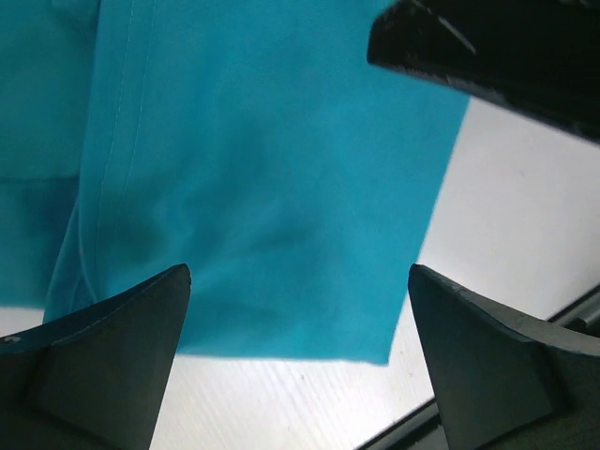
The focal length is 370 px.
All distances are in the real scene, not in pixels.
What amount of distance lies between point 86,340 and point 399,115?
0.645 feet

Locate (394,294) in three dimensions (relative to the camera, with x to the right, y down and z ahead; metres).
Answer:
(0.068, 0.045, 0.264)

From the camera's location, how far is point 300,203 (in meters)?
0.208

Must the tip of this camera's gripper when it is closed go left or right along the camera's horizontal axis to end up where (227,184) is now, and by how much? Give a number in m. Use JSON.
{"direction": "left", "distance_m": 0.035}

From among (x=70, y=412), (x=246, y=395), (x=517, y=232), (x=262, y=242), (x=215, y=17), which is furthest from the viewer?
(x=517, y=232)

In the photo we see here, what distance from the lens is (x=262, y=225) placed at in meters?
0.198

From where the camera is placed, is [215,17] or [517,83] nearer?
[517,83]

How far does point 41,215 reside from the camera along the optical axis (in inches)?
6.17

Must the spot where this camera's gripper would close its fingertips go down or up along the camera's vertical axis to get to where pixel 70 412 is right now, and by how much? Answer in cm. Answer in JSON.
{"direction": "down", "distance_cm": 2.0}

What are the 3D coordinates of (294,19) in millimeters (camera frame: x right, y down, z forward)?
(-2, -100, 172)

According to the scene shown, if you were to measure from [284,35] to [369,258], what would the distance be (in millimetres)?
142

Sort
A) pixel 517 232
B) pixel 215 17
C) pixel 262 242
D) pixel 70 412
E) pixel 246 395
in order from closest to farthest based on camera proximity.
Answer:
1. pixel 70 412
2. pixel 215 17
3. pixel 262 242
4. pixel 246 395
5. pixel 517 232

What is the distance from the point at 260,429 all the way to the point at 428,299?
0.189m

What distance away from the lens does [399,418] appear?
31.7 cm

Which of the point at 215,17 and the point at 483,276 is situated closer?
the point at 215,17

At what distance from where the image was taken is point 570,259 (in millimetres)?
346

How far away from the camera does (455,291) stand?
111 mm

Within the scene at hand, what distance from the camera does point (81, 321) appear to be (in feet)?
0.294

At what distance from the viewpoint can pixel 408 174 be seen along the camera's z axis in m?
0.236

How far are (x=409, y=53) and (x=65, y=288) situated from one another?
0.168 metres

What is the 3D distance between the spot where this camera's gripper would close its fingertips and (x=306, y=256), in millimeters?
73

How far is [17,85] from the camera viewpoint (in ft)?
0.464

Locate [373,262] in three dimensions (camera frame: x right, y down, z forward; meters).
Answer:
(0.049, 0.021, 0.247)

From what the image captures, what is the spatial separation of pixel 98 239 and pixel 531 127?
29.5 cm

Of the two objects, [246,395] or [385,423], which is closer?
[246,395]

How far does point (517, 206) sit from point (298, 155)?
0.200 metres

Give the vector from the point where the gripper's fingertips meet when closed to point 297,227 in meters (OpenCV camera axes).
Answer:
(0.000, -0.020, 0.062)
